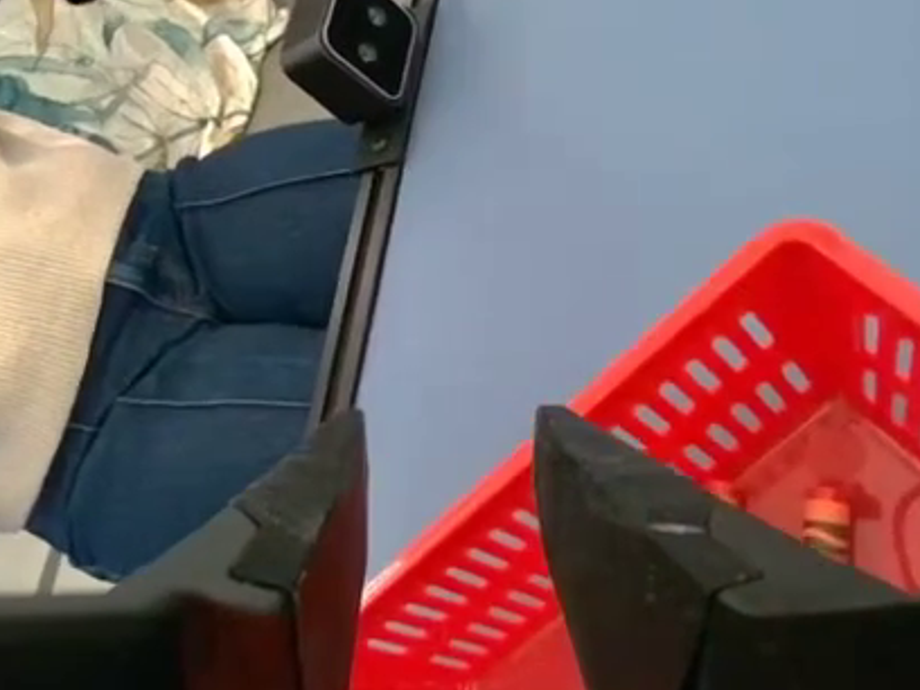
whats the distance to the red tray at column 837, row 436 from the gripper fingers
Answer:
0.110 meters
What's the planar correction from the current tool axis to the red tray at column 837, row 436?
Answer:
right by 0.094 meters, then down by 0.028 meters
